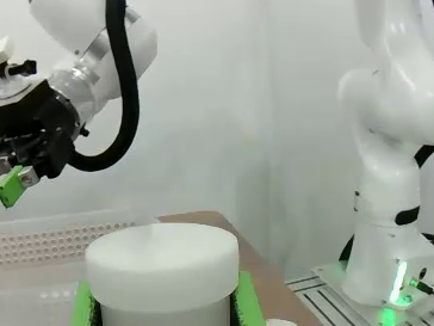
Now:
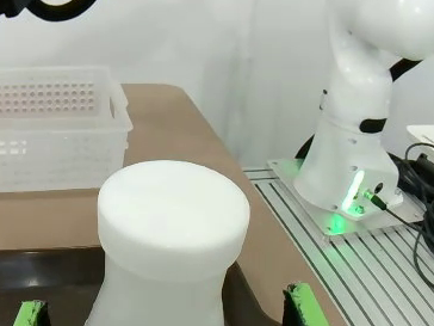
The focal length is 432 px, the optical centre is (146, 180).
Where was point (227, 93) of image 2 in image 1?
[263, 207]
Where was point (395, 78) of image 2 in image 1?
[420, 164]
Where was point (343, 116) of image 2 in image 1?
[378, 213]
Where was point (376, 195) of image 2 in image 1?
[421, 281]
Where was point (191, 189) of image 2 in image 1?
moved
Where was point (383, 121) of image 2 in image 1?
[416, 209]
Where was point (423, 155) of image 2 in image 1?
out of view
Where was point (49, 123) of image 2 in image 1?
hidden
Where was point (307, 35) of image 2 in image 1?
[330, 134]
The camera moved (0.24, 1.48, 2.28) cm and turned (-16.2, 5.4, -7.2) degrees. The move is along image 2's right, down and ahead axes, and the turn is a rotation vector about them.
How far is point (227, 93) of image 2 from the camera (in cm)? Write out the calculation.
Same point in image 1: (263, 207)
Lens distortion: small
Without the rotation = (263, 207) rotated by (16.2, -5.4, 7.2) degrees = (225, 96)
Parallax in y = 96 - 93 = 3 px, too small to triangulate
Depth: about 140.2 cm
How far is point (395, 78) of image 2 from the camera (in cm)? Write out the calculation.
Same point in image 1: (420, 164)
Lens distortion: too large to triangulate
Depth: about 60.6 cm
